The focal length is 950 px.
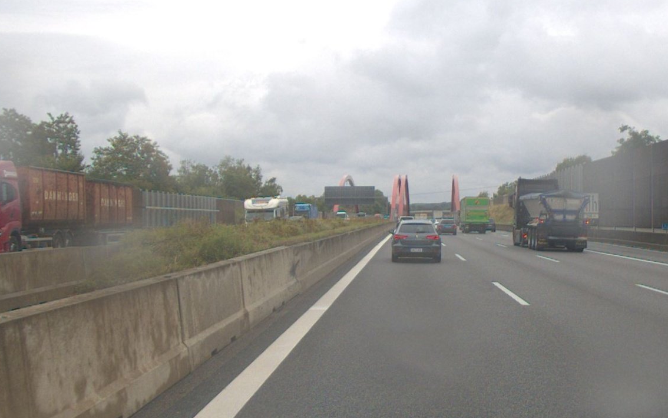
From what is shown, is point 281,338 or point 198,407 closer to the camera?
point 198,407

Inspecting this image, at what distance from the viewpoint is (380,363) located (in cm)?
1011

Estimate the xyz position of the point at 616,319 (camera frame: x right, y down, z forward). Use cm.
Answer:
(438, 164, 1444)

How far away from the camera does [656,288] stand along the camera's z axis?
21.1 meters

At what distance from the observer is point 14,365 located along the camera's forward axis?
17.7 feet

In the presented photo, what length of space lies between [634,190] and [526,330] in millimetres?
56117

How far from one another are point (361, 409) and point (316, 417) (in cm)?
52

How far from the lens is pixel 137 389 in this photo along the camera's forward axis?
7.39m

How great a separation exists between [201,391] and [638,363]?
475 cm

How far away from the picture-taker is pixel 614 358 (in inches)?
409

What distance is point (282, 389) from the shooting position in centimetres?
851

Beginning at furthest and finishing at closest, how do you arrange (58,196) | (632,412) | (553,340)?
(58,196), (553,340), (632,412)

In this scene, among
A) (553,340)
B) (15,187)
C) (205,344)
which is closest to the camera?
(205,344)

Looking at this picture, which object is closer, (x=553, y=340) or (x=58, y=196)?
(x=553, y=340)

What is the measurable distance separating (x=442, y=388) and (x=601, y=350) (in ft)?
10.3

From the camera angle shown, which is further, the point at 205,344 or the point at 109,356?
the point at 205,344

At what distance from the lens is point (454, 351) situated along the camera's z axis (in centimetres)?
1089

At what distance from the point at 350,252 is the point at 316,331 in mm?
23130

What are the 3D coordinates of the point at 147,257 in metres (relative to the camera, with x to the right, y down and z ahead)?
(-3.98, 1.00, 20.93)

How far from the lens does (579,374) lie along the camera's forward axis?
928cm

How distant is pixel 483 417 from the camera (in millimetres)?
7396

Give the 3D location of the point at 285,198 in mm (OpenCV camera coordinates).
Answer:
(-3364, -696, 67411)

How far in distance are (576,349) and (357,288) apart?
32.8 ft
